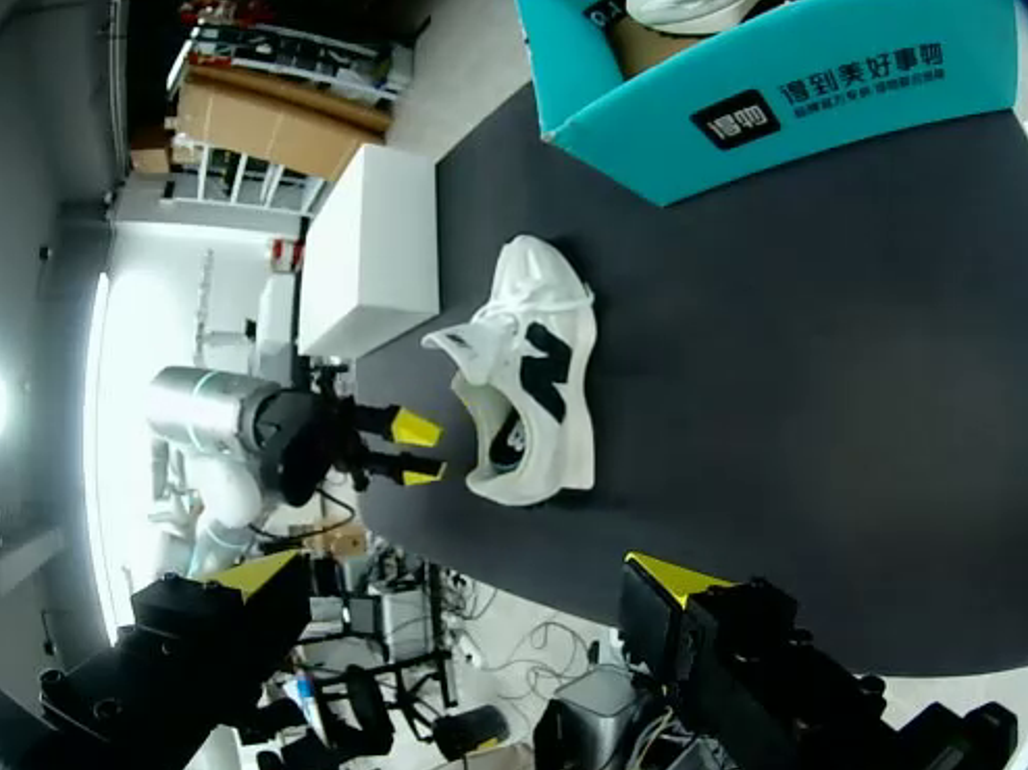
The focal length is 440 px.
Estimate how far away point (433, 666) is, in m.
2.062
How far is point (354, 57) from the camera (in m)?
2.579
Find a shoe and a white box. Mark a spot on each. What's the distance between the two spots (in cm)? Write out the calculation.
Shoe: pixel (521, 352), depth ≈ 41.2 cm
White box: pixel (369, 263), depth ≈ 62.4 cm
Offset across the image ≈ 25.6 cm
Depth offset = 62.4 - 41.2 = 21.2 cm
Total distance = √(offset across the image² + depth offset²) = √(25.6² + 21.2²) = 33.2 cm
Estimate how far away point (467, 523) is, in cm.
62.4
